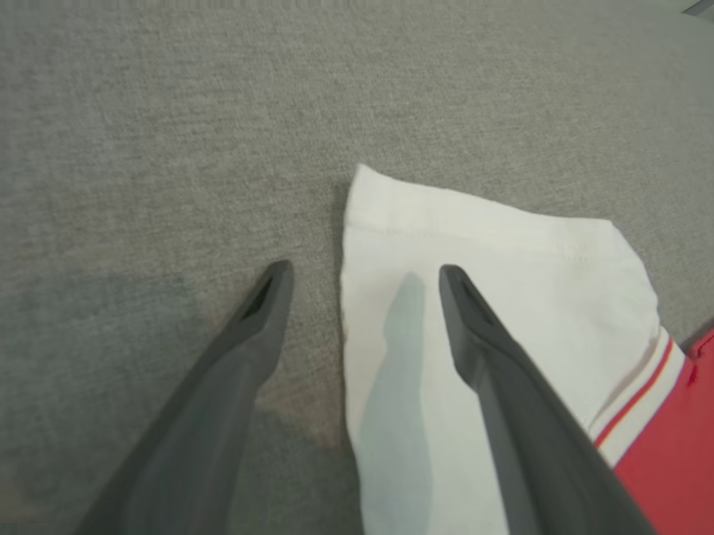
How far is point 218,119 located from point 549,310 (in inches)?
4.95

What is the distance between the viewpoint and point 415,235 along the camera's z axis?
116 mm

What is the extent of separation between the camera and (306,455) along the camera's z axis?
9.1cm

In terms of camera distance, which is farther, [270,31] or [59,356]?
[270,31]

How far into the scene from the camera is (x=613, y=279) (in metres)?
0.145

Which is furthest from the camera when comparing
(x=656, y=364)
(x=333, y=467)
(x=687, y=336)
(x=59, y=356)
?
(x=687, y=336)

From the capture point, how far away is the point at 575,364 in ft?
0.429

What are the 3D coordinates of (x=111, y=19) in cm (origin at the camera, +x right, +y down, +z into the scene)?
(-6.6, -6.6, 9.0)

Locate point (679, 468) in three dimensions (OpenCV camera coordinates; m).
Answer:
(0.130, 0.082, 0.143)

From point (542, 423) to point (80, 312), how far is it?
9.4 cm

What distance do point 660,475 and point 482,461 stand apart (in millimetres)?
85

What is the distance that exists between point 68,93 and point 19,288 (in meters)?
0.048

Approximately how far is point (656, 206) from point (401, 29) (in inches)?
6.07

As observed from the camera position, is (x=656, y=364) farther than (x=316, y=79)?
Yes

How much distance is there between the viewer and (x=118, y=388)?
7.6 centimetres

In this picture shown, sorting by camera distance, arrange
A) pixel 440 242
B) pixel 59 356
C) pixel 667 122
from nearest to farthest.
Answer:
pixel 59 356 < pixel 440 242 < pixel 667 122

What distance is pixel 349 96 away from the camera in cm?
11.6

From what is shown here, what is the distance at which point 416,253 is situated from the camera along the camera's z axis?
116 mm

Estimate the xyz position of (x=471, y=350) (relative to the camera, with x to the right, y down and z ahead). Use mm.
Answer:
(25, 18, 80)

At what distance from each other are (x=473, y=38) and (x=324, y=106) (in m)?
0.087

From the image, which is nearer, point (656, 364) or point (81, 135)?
point (81, 135)

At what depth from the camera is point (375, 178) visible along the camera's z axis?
11.0 cm

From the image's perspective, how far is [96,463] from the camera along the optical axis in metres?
0.073
